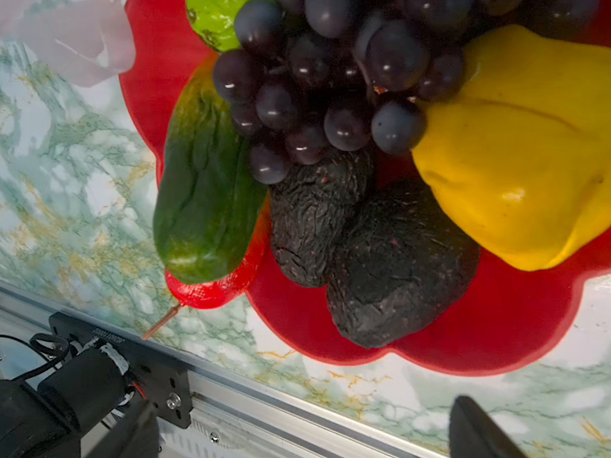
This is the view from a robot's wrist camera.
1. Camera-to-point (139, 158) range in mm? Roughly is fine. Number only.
301
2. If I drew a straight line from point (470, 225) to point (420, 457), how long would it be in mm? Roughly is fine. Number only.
208
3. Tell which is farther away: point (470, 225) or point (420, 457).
point (420, 457)
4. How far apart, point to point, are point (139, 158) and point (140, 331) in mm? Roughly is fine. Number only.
168
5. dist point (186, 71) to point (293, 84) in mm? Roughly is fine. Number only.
112
